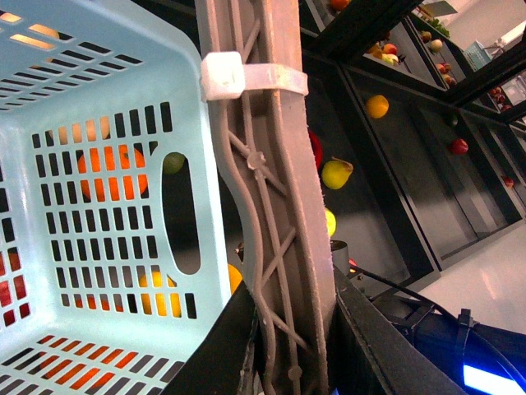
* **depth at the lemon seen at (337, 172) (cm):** 79.6
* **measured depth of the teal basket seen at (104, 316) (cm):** 31.0
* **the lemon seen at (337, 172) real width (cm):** 6.4
